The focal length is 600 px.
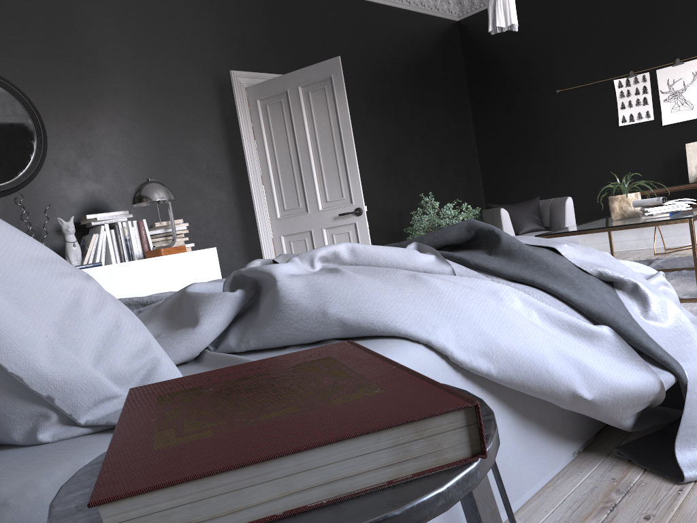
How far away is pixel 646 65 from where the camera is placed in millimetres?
7084

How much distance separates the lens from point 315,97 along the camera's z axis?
18.3ft

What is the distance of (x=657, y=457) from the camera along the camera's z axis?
6.05 ft

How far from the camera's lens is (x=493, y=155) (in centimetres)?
865

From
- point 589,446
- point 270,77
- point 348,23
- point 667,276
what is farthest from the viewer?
point 348,23

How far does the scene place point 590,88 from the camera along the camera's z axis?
24.8ft

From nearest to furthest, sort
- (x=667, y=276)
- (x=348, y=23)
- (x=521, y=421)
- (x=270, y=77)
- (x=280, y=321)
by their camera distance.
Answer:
1. (x=280, y=321)
2. (x=521, y=421)
3. (x=667, y=276)
4. (x=270, y=77)
5. (x=348, y=23)

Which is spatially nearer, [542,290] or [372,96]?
[542,290]

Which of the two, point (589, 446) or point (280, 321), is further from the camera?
point (589, 446)

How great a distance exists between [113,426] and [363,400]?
2.29 feet

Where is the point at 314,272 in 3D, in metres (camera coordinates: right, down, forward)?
(-0.10, 0.00, 1.72)

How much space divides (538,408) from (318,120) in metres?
4.29

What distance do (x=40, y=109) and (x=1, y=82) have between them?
0.31 meters

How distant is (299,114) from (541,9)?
414cm

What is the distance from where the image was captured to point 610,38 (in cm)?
731

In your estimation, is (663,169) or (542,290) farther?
(663,169)

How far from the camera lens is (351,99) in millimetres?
6975

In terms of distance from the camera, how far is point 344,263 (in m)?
1.81

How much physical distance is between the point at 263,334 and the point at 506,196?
25.1 ft

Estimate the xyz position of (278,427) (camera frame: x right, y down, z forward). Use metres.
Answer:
(-0.05, 0.12, 0.47)

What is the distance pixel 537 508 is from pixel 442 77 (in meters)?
7.45

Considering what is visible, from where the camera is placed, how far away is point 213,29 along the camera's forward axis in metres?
5.68

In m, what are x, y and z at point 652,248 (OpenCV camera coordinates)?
(3.69, -0.30, 7.32)
